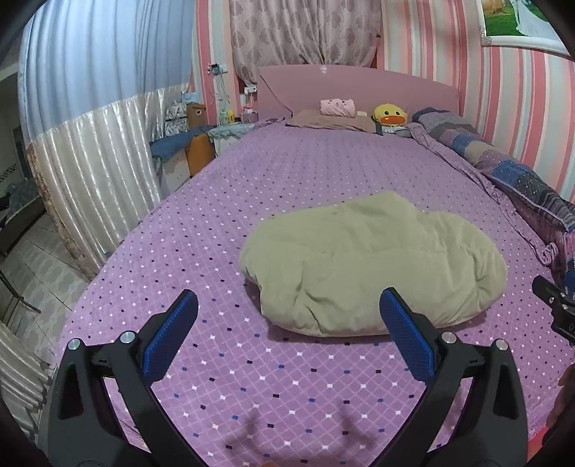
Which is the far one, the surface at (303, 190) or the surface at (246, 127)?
the surface at (246, 127)
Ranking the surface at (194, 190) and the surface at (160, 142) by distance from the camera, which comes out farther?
the surface at (160, 142)
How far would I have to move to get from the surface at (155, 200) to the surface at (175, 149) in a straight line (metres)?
0.46 m
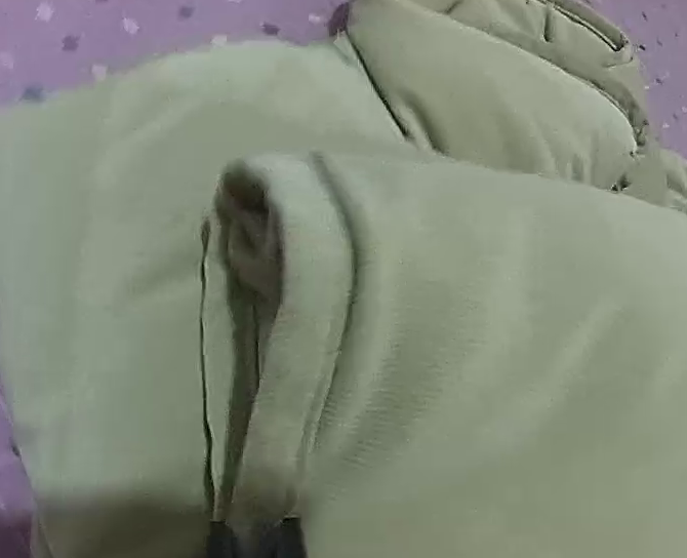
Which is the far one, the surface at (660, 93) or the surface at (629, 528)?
the surface at (660, 93)
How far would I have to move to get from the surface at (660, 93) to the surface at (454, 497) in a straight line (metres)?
0.52 m
